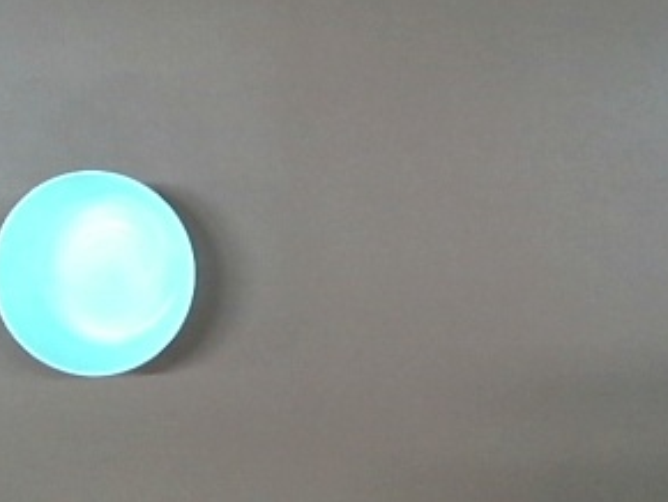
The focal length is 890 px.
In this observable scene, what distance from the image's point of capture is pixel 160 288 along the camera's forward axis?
0.551m

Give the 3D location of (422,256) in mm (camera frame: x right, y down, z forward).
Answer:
(55, 4, 557)

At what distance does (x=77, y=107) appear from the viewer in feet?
1.819

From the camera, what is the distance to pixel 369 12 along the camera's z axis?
21.82 inches

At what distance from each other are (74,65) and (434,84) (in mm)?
225

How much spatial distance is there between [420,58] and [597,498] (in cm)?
29.4

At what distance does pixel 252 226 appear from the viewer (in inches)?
21.92

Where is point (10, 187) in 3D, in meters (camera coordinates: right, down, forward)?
(-0.205, -0.040, 0.555)

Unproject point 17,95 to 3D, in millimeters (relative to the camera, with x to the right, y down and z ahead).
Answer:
(-200, -98, 554)

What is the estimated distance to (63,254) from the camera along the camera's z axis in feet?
1.808

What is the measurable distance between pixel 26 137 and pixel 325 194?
0.631 ft

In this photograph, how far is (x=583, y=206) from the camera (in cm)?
55.7

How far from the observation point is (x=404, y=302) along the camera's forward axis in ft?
1.830

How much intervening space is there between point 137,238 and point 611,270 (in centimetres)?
29.5

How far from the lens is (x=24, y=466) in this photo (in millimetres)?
558

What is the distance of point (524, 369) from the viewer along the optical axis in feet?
1.832

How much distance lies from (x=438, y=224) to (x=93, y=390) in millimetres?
241
